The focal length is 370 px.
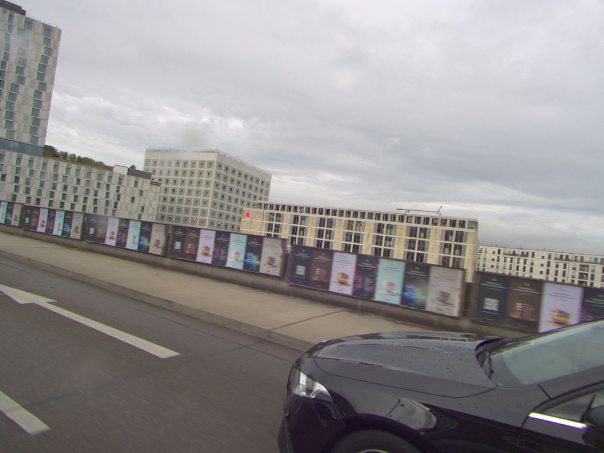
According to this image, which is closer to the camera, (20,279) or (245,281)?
(20,279)

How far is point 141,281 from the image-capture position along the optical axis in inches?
314

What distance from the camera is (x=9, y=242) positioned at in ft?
38.7

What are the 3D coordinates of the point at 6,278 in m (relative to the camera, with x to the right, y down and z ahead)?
(-5.66, 0.94, 7.05)

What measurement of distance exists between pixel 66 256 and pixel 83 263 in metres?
1.35

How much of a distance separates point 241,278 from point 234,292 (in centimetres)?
121

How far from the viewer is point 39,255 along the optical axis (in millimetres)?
9736

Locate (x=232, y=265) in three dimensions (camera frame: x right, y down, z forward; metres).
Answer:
(-1.82, 0.97, 9.45)

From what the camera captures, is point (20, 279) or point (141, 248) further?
point (141, 248)

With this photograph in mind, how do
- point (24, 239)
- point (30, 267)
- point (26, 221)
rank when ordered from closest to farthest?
1. point (30, 267)
2. point (24, 239)
3. point (26, 221)

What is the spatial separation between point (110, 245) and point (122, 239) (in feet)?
2.22

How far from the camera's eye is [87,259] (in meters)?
10.4

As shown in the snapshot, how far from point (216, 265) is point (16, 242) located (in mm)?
7205

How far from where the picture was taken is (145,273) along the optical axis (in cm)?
905

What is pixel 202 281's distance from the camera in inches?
358

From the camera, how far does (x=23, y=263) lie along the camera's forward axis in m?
9.05

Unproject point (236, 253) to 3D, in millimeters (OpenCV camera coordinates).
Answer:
(-1715, 673, 9449)

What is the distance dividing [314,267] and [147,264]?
5.48 meters

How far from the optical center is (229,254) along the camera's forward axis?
9529mm

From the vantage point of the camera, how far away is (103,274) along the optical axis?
8.22 meters

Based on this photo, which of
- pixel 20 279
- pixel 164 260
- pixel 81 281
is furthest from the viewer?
pixel 164 260

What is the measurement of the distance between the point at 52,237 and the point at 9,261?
4631mm

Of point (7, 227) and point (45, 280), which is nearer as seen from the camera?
point (45, 280)
